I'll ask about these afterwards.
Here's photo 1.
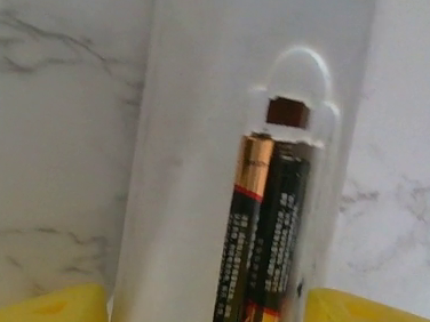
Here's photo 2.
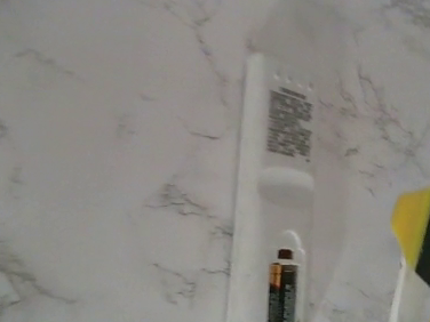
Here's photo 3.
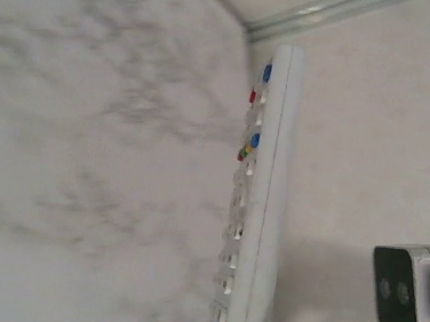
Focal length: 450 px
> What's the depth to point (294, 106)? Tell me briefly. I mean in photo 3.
Roughly 0.195 meters from the viewpoint.
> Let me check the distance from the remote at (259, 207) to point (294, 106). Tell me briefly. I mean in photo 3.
About 0.047 meters, straight-line.
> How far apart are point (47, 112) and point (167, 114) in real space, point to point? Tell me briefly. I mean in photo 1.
About 0.022 meters apart.
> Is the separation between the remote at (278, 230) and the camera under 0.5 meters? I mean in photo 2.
Yes.
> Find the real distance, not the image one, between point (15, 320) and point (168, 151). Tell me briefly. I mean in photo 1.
~0.039 meters
